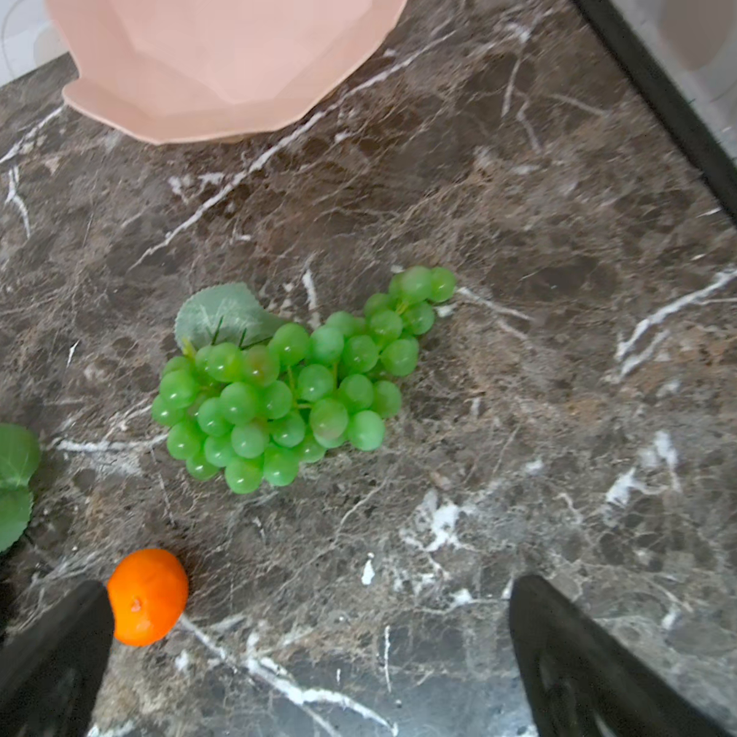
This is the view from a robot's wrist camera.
### Operator question: is the lone tangerine near (148,596) on the right of the gripper? Reply YES or NO.
NO

### tcp to the lone tangerine near (148,596) along the approach axis, how far
78 mm

